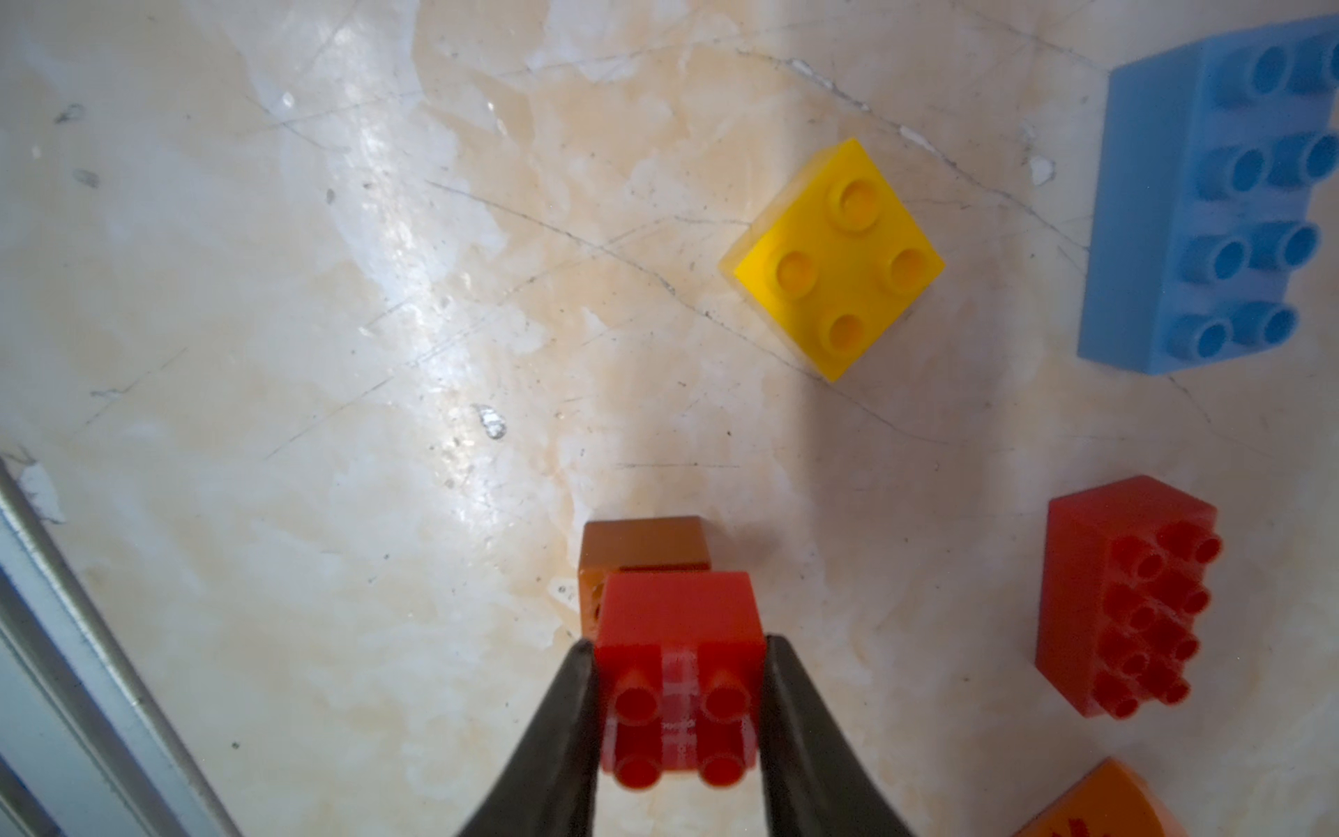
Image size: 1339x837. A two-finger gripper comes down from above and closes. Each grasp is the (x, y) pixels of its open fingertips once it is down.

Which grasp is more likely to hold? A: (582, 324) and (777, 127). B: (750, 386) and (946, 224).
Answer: B

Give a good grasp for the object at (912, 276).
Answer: [[733, 163], [884, 352]]

